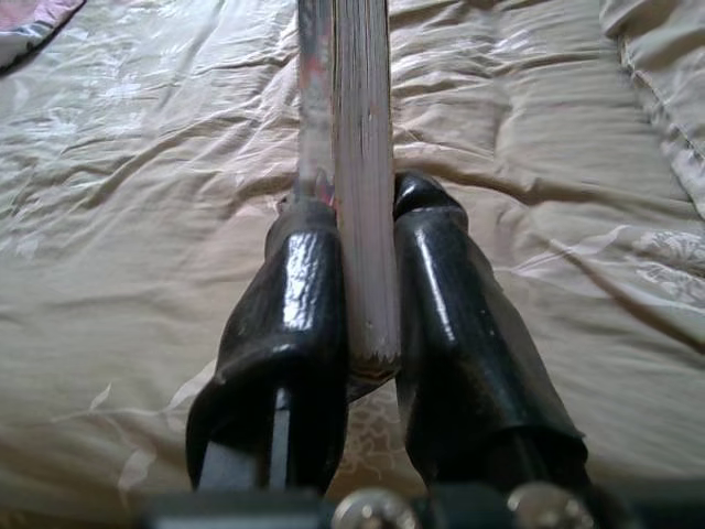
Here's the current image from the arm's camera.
- Point column 597, row 470 closer than 40 centimetres to the lens? Reply YES or NO.
= YES.
- The comic book at column 359, row 143 closer than 20 centimetres to the lens? Reply YES or NO.
= YES.
- Point column 457, row 68 closer than 20 centimetres to the lens? Reply YES or NO.
= NO.
- Point column 46, row 209 closer than 20 centimetres to the lens? Reply YES or NO.
= NO.
